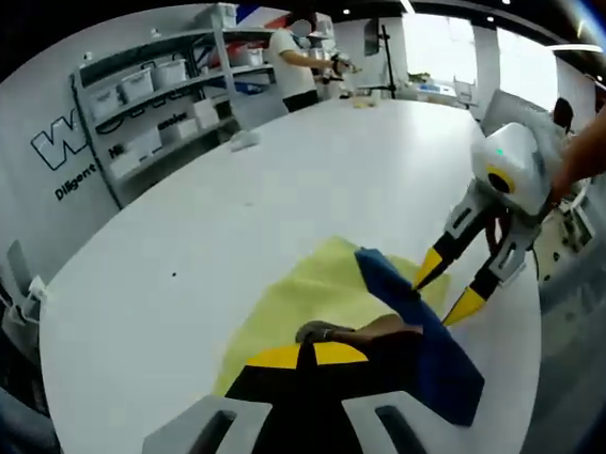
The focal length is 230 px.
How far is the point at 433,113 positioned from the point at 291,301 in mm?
1351

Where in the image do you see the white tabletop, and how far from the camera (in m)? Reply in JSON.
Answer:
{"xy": [276, 185], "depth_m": 0.556}

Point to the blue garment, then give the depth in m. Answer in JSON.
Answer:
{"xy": [431, 345], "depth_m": 0.190}

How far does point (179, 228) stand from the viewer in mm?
481

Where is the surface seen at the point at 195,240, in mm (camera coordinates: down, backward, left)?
(27, -430, 222)

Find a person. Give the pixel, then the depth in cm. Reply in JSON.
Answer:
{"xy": [295, 57], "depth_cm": 123.6}

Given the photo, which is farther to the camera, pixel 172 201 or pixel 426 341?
pixel 172 201

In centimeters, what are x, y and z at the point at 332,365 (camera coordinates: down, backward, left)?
(5.2, -7.3, -1.1)

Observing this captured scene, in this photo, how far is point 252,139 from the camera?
893mm

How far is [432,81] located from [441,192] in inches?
145.94

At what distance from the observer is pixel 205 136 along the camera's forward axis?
250.6cm

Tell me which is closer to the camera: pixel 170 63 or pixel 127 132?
pixel 170 63

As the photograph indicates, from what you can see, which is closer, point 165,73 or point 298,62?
point 298,62

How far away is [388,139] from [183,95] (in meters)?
2.604

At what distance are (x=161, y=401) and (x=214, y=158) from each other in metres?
0.878

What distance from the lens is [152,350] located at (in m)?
0.239

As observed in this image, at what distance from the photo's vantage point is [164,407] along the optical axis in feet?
0.566

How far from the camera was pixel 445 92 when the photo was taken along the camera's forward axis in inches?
94.60

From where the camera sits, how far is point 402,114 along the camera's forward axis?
1050mm

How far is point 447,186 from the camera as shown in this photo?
44.3 centimetres
